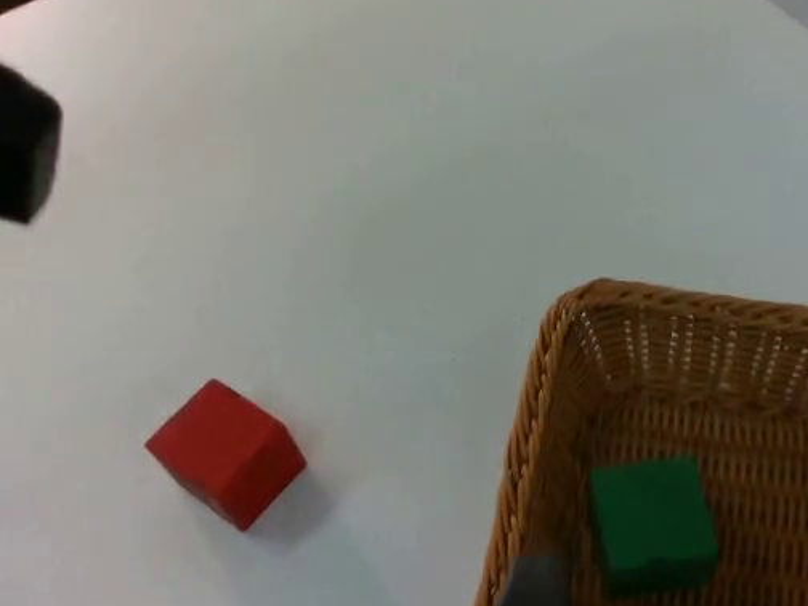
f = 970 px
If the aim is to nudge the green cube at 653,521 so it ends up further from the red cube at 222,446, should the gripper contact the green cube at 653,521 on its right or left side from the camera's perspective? Left.
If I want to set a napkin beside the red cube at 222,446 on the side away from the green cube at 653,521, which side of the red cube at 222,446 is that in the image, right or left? Left.
